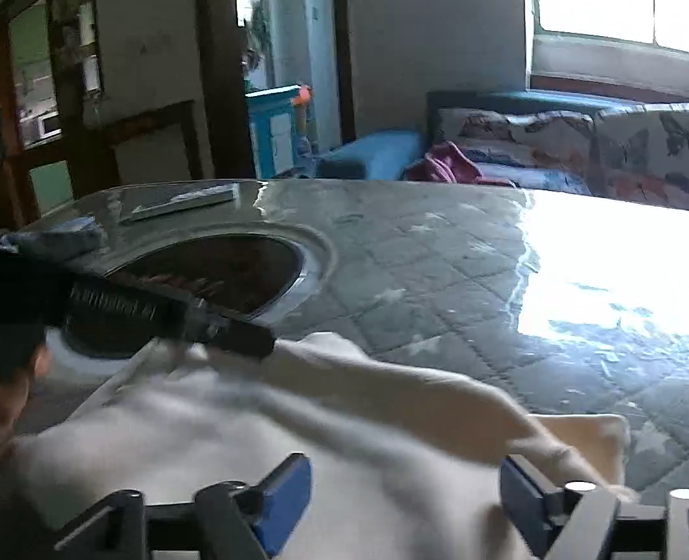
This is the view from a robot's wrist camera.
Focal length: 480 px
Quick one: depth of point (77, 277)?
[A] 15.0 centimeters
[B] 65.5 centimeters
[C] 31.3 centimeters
A
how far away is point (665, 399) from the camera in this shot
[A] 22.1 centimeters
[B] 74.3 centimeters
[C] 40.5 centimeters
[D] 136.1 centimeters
A
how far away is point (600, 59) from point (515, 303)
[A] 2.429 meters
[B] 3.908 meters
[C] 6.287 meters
A
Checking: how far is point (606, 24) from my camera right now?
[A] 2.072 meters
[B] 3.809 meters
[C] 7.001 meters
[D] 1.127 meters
A
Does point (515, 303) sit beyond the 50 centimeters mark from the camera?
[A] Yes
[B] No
B
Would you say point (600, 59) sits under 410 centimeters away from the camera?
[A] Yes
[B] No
A
